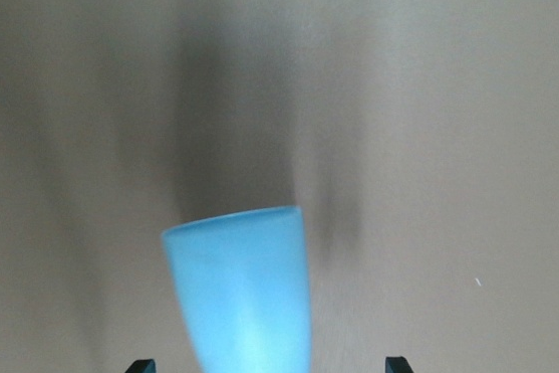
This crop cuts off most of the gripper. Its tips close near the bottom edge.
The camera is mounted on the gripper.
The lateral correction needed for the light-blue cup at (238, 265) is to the left.
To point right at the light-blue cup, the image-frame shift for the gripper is up.
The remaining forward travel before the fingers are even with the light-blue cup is 7 millimeters.
